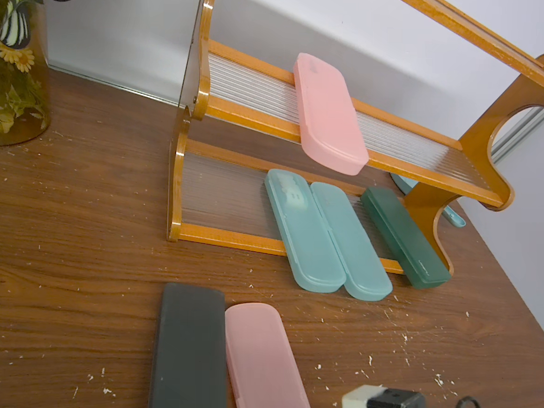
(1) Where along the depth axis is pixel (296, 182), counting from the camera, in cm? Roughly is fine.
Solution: 52
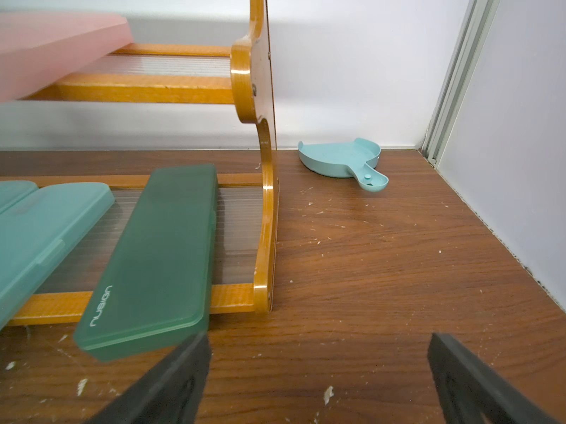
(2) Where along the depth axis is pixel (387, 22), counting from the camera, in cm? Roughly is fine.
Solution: 37
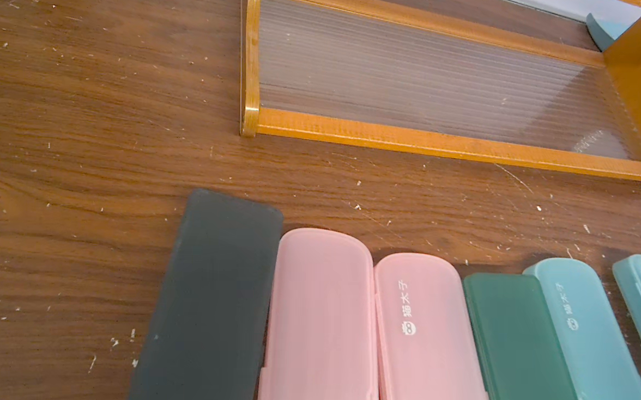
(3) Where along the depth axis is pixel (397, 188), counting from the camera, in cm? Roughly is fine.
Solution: 34
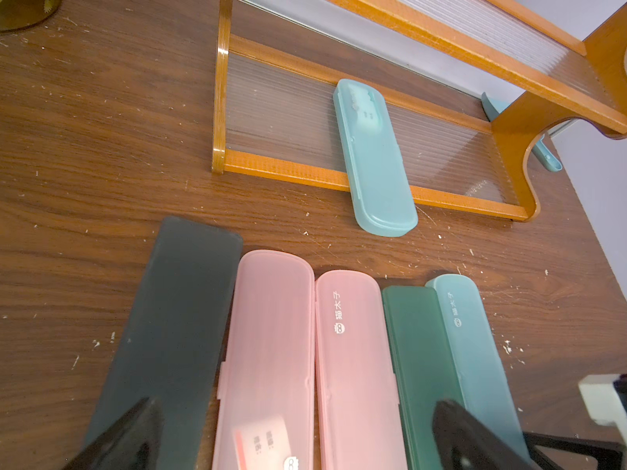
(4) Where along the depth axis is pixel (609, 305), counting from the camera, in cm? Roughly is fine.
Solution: 50
